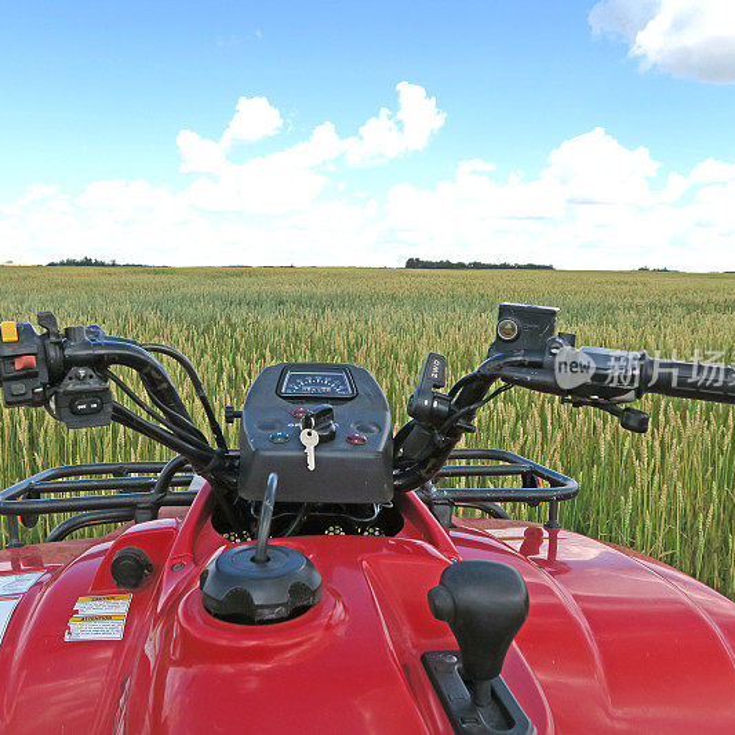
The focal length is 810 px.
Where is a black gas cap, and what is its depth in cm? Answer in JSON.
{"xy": [261, 577], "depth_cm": 44.4}
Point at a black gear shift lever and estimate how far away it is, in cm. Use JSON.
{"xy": [480, 617], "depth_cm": 41.8}
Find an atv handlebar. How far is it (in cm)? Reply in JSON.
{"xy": [418, 441], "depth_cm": 64.4}
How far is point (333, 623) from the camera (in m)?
0.456
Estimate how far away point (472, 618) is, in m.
0.420
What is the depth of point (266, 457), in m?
0.595
